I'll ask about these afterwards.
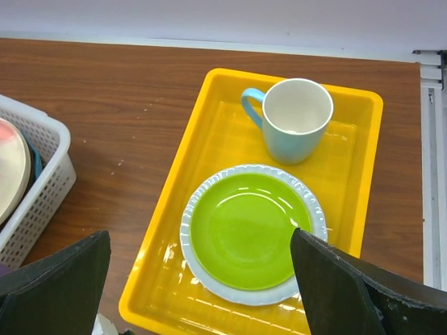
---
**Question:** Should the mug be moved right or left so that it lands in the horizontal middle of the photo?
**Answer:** left

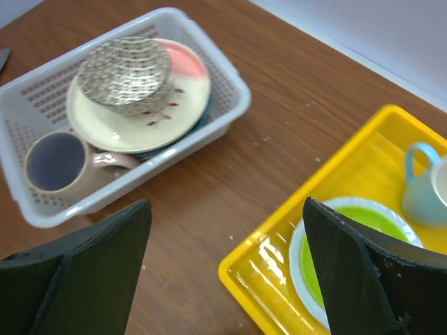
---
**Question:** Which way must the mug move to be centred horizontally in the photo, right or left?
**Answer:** right

